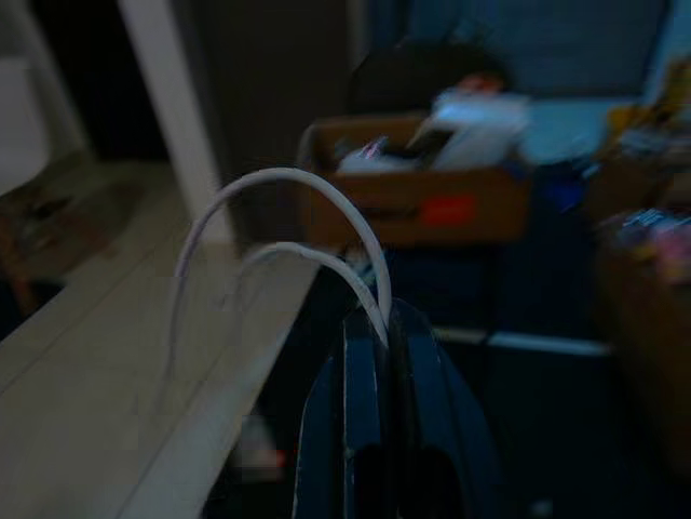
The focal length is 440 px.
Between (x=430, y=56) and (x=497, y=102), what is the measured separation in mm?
262

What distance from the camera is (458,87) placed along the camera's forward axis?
3.254 feet

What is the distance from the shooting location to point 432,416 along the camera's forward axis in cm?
6.9

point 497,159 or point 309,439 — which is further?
point 497,159

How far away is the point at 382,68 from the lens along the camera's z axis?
42.83 inches

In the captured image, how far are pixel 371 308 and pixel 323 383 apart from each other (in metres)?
0.024

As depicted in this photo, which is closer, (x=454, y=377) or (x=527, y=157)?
(x=454, y=377)

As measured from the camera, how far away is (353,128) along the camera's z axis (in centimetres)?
103.5

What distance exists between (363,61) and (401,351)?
114.2cm

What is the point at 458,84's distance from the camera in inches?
40.61

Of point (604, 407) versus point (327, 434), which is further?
point (604, 407)

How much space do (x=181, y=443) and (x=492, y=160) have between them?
92.8 cm

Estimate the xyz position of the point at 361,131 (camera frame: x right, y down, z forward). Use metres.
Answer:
(0.032, -0.290, 1.038)

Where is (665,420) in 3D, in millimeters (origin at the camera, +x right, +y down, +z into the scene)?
(610, 319, 838)

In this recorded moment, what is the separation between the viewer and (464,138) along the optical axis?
2.747 ft

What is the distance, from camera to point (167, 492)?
932 mm

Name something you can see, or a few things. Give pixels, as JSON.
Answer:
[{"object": "cable", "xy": [285, 174]}]

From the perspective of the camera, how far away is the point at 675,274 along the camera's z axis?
0.827 m
